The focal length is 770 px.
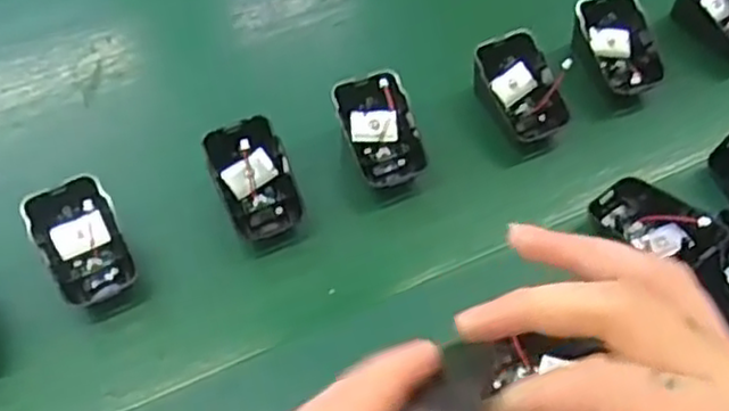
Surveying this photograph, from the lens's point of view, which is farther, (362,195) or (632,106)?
(632,106)

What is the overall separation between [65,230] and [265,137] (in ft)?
0.413

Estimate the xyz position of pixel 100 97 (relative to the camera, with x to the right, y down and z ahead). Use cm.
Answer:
(-17.6, -7.2, 51.7)

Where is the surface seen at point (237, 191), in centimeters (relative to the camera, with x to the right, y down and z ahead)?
(-7.5, -0.8, 45.7)

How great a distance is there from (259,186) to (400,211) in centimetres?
8.7

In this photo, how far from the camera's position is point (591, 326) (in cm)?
23.4

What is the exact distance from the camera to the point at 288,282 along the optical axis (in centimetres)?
45.0

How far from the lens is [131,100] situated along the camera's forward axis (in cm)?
51.5

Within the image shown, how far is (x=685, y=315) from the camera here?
232mm

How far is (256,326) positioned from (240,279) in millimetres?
32

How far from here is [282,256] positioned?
45.8cm

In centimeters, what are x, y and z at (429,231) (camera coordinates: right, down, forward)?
(3.9, 1.6, 46.5)

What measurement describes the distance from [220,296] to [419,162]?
0.470ft

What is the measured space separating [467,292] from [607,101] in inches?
7.29

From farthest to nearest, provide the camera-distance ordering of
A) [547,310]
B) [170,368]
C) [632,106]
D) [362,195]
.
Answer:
[632,106] > [362,195] > [170,368] > [547,310]

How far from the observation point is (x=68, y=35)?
0.556 meters

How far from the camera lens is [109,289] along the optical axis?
0.432 meters

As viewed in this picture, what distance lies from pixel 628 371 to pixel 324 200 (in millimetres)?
278

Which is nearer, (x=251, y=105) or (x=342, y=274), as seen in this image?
(x=342, y=274)

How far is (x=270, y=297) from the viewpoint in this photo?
0.444 m

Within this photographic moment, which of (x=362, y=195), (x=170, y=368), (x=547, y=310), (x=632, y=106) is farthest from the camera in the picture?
(x=632, y=106)

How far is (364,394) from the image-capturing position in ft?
0.700

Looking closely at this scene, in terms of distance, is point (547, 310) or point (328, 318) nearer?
point (547, 310)
